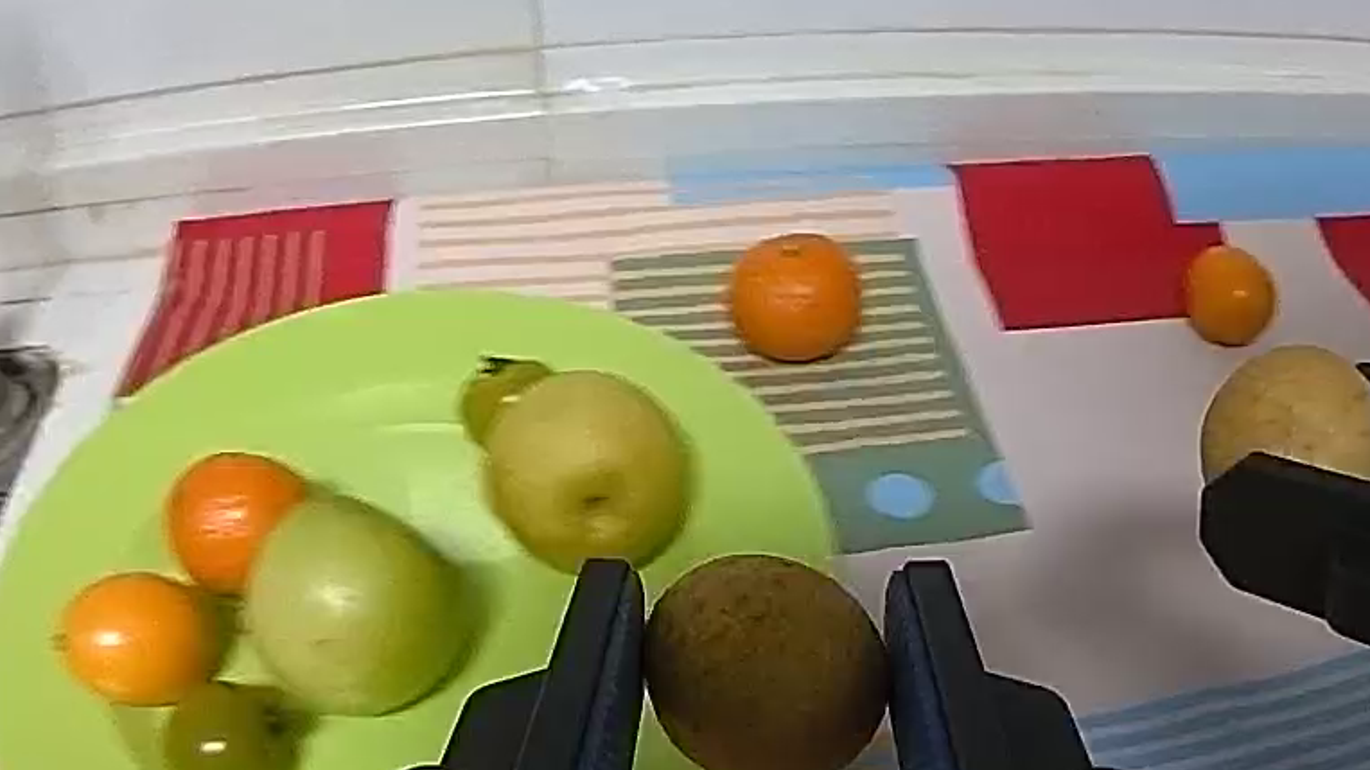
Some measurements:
[request] Does the large orange at pixel (x=790, y=295) measure less than 0.1 m in width? Write 1 for yes and 0 for no.
[reply] 1
[request] State whether the green plate at pixel (x=342, y=392) lies to the right or left of the yellowish fruit at pixel (x=1309, y=408) as seen in the image.
[reply] left
[request] Taking the large orange at pixel (x=790, y=295) as the reference, is the yellowish fruit at pixel (x=1309, y=408) farther or closer from the camera's point of view?
[reply] closer
[request] How must the large orange at pixel (x=790, y=295) translate in the camera frame (left/right, up/down, forward/back) to arrive where the green plate at pixel (x=342, y=392) is? I need it in meters. Count left and down and forward as positive.
[reply] +0.134, +0.029, -0.020
